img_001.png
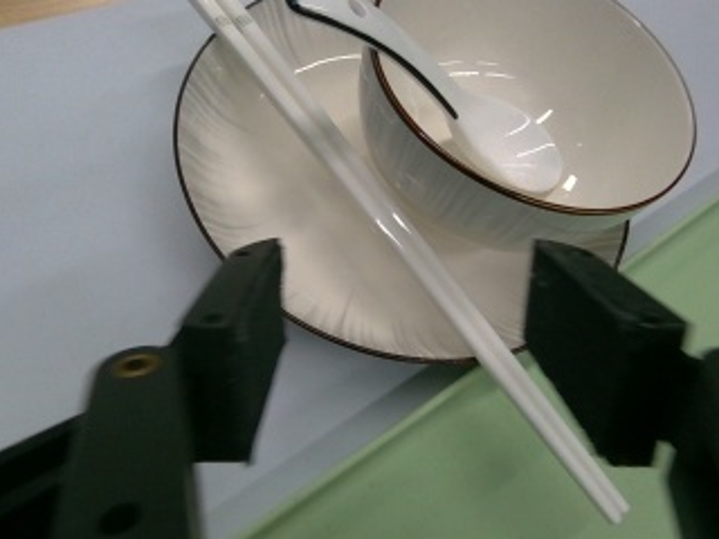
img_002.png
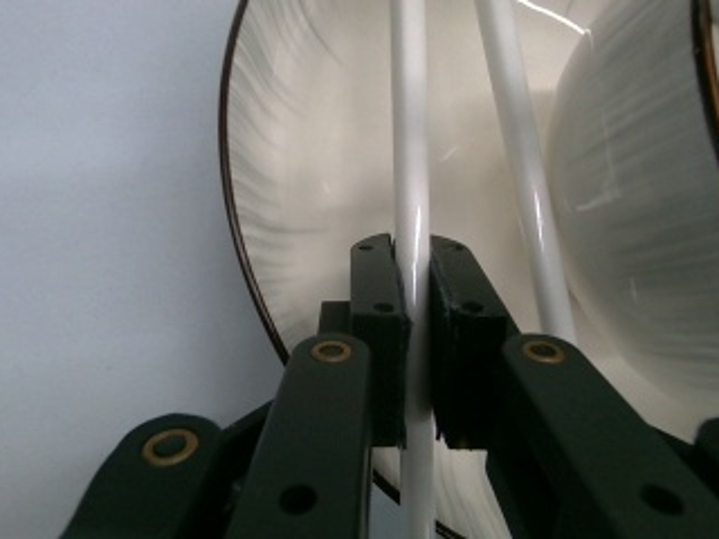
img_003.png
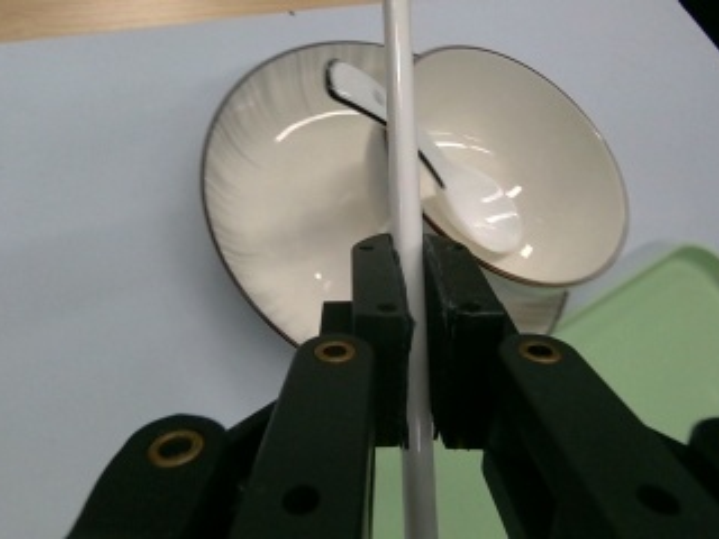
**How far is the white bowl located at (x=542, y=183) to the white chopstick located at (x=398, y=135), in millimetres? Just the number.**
151

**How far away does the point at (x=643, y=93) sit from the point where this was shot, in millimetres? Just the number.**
374

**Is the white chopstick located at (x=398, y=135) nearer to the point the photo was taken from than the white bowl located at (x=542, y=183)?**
Yes.

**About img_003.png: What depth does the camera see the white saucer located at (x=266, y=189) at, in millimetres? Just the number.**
228

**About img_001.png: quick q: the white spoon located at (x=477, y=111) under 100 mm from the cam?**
No.

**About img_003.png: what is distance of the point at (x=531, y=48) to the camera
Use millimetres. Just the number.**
355

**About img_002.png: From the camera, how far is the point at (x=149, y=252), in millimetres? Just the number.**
109

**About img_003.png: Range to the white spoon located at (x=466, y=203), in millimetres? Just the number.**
225

